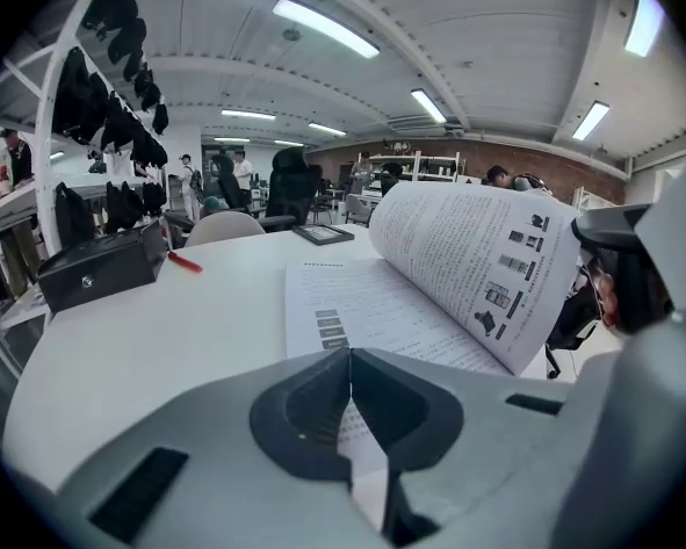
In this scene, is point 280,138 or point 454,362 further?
point 280,138

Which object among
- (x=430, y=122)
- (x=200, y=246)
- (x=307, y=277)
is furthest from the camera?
(x=430, y=122)

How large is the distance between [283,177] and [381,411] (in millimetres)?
1245

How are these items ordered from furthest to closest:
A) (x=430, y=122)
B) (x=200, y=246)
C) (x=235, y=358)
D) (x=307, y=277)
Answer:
(x=430, y=122), (x=200, y=246), (x=307, y=277), (x=235, y=358)

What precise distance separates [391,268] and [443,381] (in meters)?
0.239

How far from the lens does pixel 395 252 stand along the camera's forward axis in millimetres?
255

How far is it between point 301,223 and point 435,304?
97.6 cm

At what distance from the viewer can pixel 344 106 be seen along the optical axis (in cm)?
282.7

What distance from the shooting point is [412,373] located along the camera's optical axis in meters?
0.067

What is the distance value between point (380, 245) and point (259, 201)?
5.123m

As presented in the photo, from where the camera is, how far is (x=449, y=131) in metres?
2.779

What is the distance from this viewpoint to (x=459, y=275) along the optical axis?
0.157 meters

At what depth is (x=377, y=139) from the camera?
391.5cm

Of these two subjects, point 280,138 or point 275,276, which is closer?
point 275,276

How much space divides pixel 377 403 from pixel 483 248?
6.04 inches

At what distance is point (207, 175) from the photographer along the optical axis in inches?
155.66

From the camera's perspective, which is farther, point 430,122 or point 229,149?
point 229,149

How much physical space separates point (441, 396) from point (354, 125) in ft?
17.827

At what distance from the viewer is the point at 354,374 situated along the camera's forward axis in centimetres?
9.7

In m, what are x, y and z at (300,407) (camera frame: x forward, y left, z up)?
(0.062, 0.018, -0.055)

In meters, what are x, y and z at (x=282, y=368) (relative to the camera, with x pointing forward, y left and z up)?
(0.074, 0.028, -0.043)

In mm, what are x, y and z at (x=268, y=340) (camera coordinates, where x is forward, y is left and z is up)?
(155, 70, -63)

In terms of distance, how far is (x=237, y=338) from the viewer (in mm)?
151
